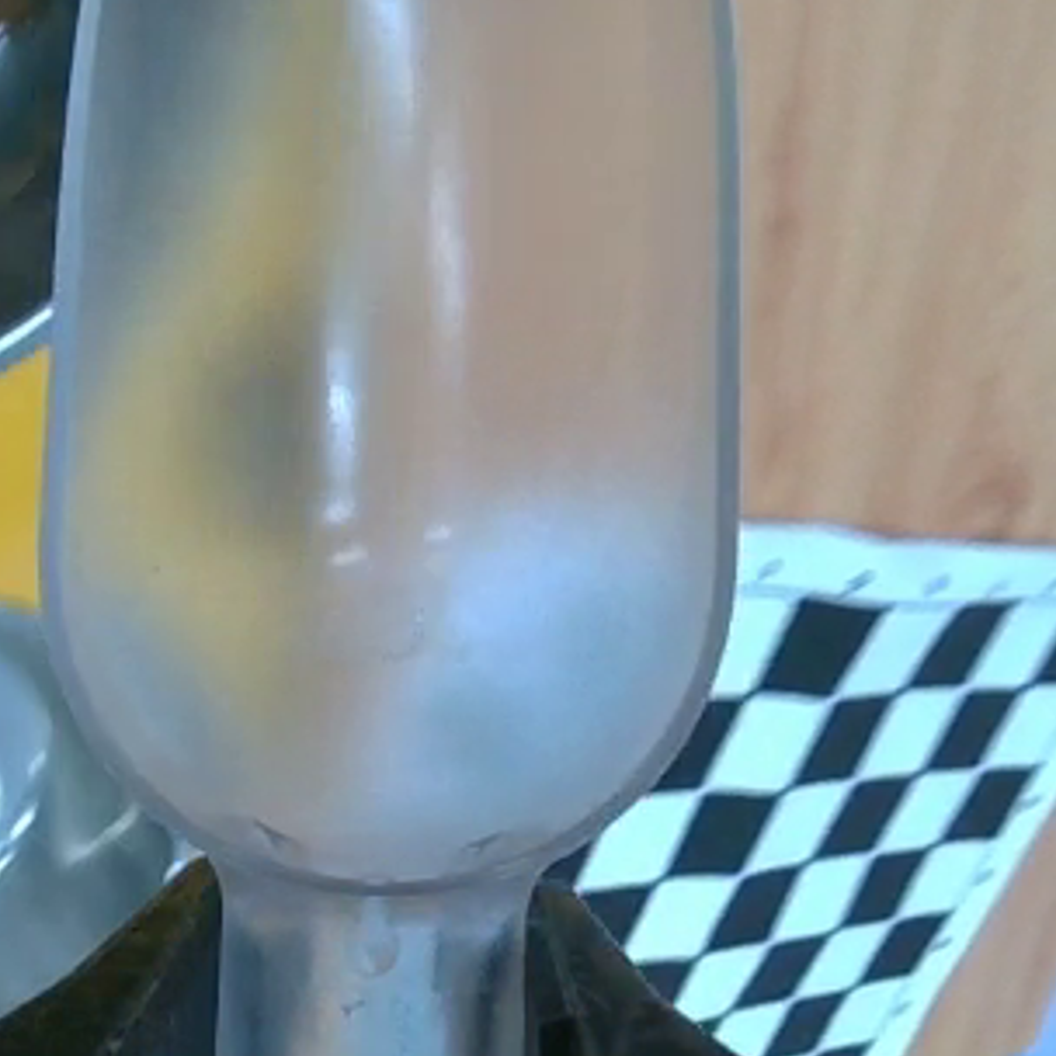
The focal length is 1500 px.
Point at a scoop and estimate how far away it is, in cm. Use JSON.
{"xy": [394, 265], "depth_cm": 12.7}
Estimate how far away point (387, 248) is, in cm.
12.7
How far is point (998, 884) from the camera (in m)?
0.629
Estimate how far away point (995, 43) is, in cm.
36.6
